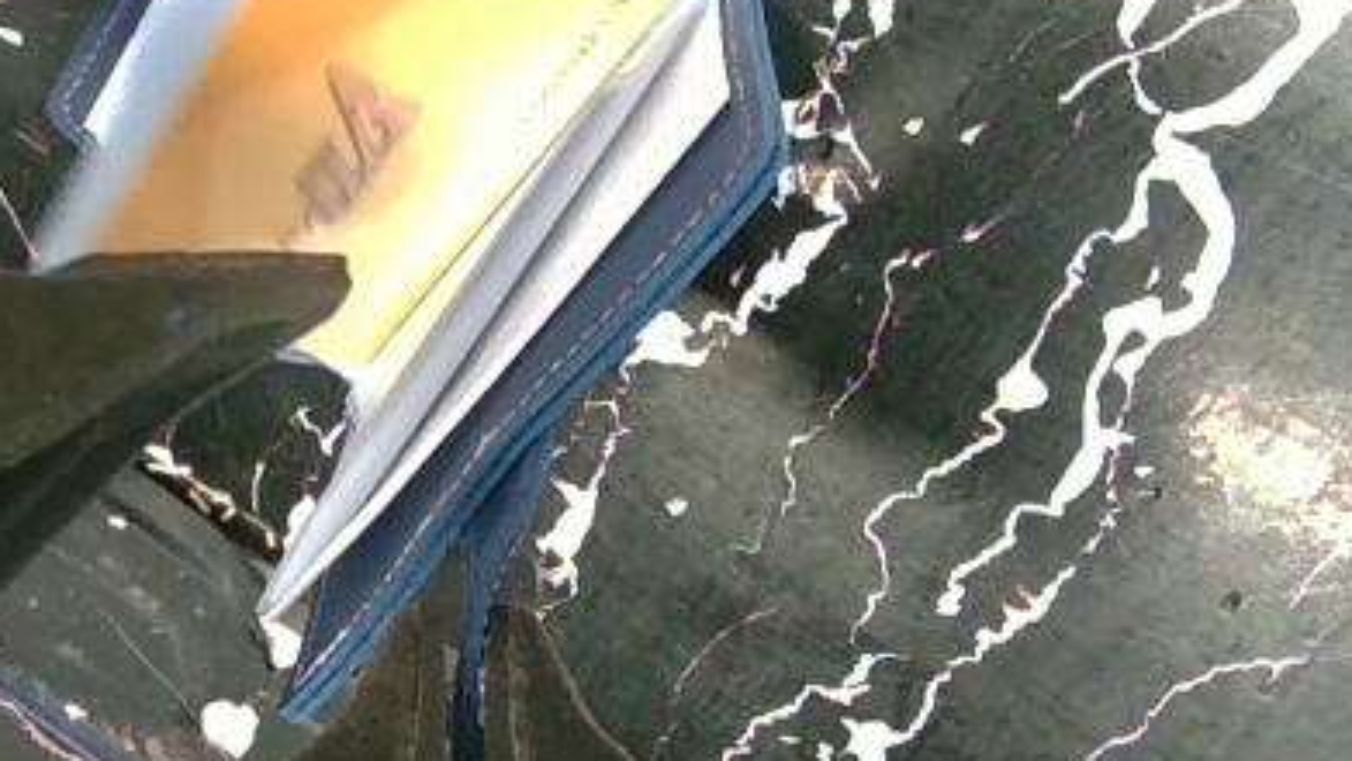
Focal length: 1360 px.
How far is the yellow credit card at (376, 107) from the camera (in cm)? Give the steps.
Actual size ≈ 5.5 cm
Endpoints: (235, 18), (513, 193)
Size in pixels = √((513 - 235)² + (193 - 18)²) = 328 px
Distance from the camera = focal length · actual size / size in pixels = 1360 · 5.5 / 328 = 22.8 cm
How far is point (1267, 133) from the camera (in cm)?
18.2
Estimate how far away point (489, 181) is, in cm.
21.8
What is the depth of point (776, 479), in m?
0.227
